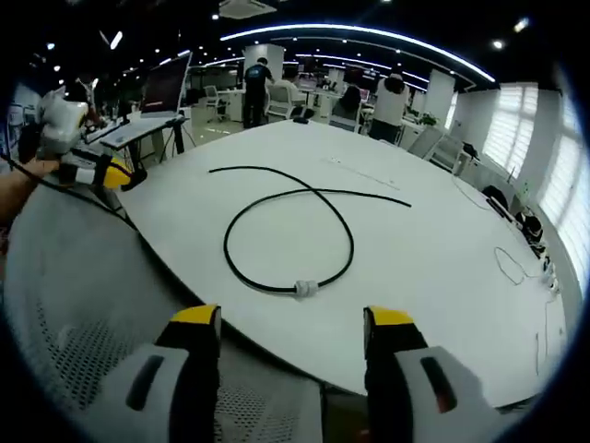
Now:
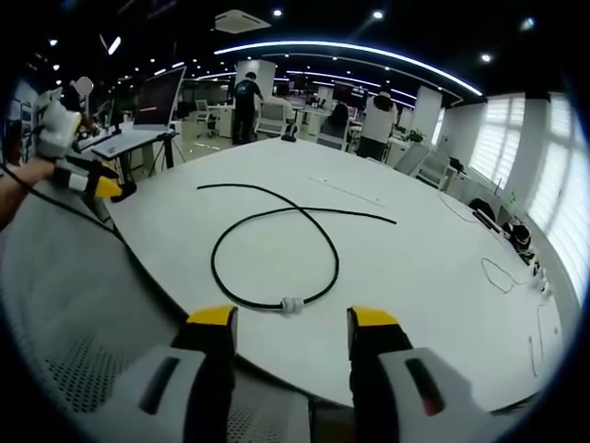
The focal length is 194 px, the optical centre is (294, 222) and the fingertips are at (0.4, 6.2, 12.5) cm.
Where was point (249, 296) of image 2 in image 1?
[262, 279]
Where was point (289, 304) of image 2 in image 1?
[302, 287]
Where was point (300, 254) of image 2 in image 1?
[315, 236]
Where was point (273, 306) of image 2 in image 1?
[287, 290]
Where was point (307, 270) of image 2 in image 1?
[322, 252]
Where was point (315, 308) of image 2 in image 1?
[329, 292]
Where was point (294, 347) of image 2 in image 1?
[308, 332]
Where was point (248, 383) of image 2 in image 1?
[261, 370]
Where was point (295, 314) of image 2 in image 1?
[309, 297]
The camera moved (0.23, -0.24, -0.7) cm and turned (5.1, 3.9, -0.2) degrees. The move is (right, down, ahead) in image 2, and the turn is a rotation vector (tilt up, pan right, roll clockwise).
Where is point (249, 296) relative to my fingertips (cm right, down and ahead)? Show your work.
Same point in image 1: (262, 279)
Lens distortion: small
Corrected for the turn = (262, 279) rotated by (-5.1, -3.9, 0.2) degrees = (247, 299)
Disparity in y = 299 - 296 = 3 px, too small to triangulate
Depth ≈ 27.5 cm
Right of the camera ≈ -6.9 cm
Down from the camera ≈ 11.2 cm
Offset = (right, down, depth) - fingertips = (-6.9, 11.2, 27.5) - (0.4, 6.2, 12.5) = (-7.3, 5.0, 15.0) cm
Is that point where the fingertips would close? no
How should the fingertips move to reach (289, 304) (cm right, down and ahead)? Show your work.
Same point in image 1: (302, 287)
Lens distortion: small
Corrected for the turn = (302, 287) rotated by (-5.1, -3.9, 0.2) degrees = (289, 307)
Disparity in y = 307 - 304 = 3 px, too small to triangulate
Depth ≈ 26.2 cm
Right of the camera ≈ -0.8 cm
Down from the camera ≈ 11.7 cm
Offset = (right, down, depth) - fingertips = (-0.8, 11.7, 26.2) - (0.4, 6.2, 12.5) = (-1.2, 5.5, 13.7) cm
Is that point where the fingertips would close? no
